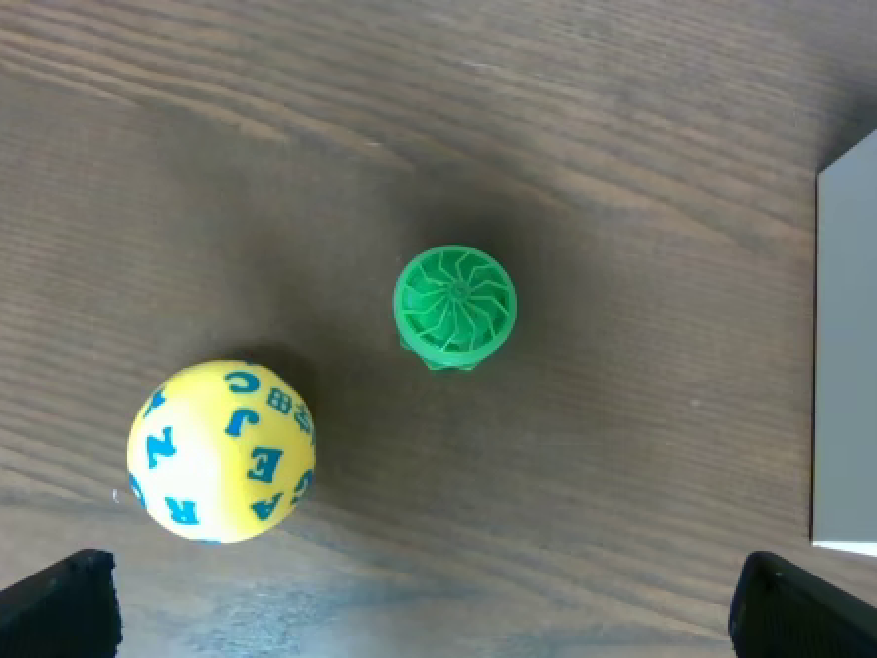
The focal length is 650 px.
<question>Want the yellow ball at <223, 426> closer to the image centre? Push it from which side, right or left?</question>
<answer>Left</answer>
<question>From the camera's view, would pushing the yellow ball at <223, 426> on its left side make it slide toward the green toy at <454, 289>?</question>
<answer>Yes</answer>
